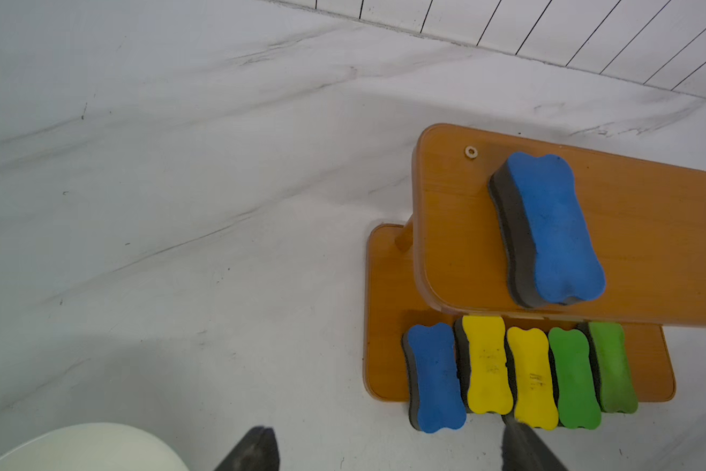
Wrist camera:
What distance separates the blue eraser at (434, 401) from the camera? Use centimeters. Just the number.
25.6
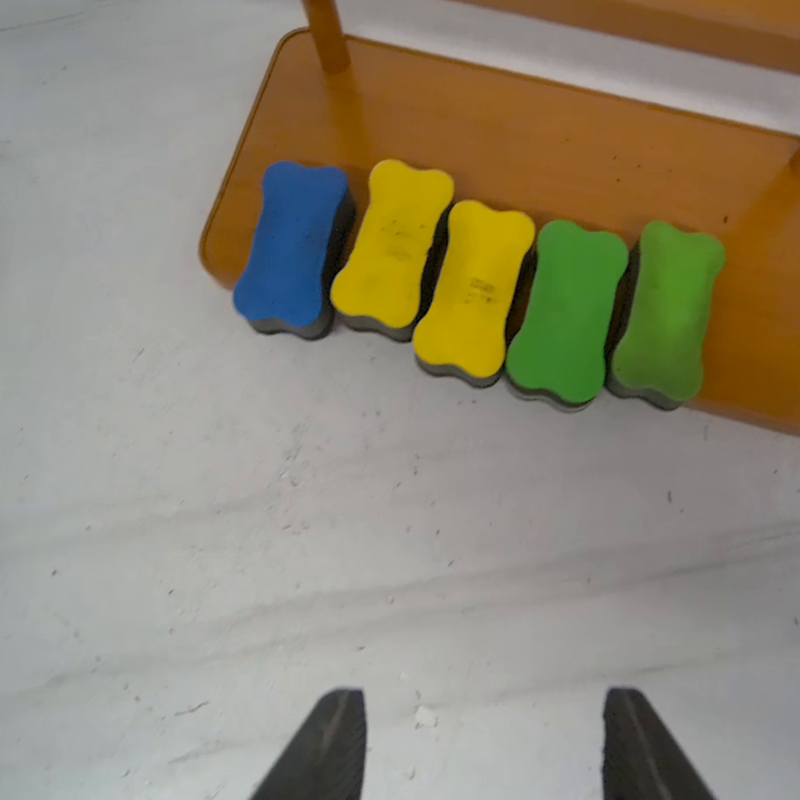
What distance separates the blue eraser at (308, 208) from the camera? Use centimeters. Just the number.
25.2
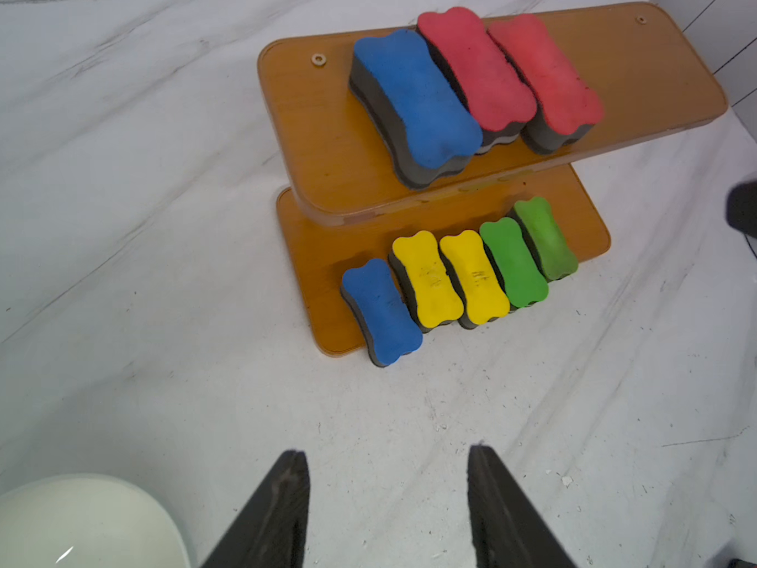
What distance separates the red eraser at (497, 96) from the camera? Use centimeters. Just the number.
17.6
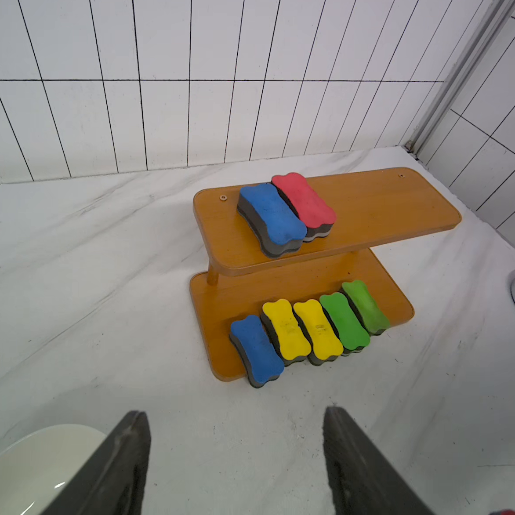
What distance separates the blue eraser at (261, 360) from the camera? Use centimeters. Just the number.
31.3
